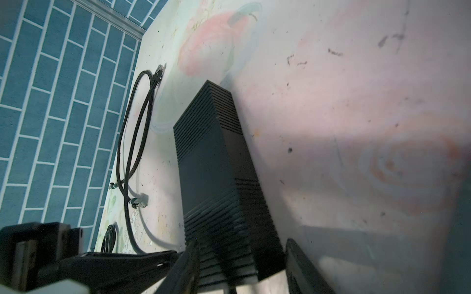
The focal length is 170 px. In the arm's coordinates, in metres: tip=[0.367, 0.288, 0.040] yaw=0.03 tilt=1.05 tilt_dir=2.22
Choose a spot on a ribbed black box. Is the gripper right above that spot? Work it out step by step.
Ribbed black box: at (226, 214)
Where the gripper would land: (237, 248)
Offset right in the picture ≈ -0.008 m
Offset up in the picture ≈ 0.016 m
Picture right, in the arm's axes = (cos(yaw), sin(yaw)) = (cos(0.03), sin(0.03)) = (1.000, 0.030)
Picture up, in the arm's axes = (-sin(yaw), cos(yaw)) = (-0.030, 1.000)
Move = offset right · picture right + offset up · picture up = -0.008 · (1.000, 0.030) + 0.016 · (-0.030, 1.000) = (-0.008, 0.016) m
New position = tip + move = (0.367, 0.288) + (-0.008, 0.016) = (0.359, 0.304) m
Length of the move = √((-0.008)² + 0.016²) = 0.018 m
Lined up (within 0.02 m)? 0.018 < 0.02, so yes
